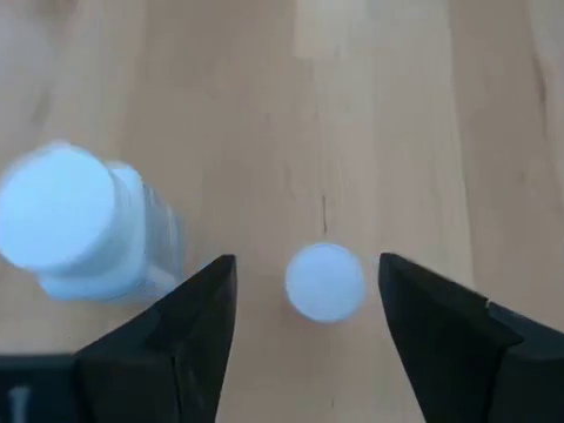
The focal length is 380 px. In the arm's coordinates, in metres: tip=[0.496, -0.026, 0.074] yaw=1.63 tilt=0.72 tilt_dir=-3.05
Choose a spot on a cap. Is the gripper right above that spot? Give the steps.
Cap: pixel (326, 282)
Spot straight below the gripper: (310, 285)
Gap right in the picture ≈ 0.005 m
Gap up in the picture ≈ 0.001 m
Picture right, in the arm's axes = (cos(yaw), sin(yaw)) = (cos(1.63), sin(1.63)) = (-0.059, 0.998)
Picture up, in the arm's axes = (-sin(yaw), cos(yaw)) = (-0.998, -0.059)
Move = gap right · picture right + gap up · picture up = 0.005 · (-0.059, 0.998) + 0.001 · (-0.998, -0.059) = (-0.001, 0.005) m
Target = tip + move = (0.496, -0.026) + (-0.001, 0.005) = (0.495, -0.021) m
Length of the move = √((-0.001)² + 0.005²) = 0.005 m
Lined up (within 0.02 m)? 0.005 < 0.02, so yes
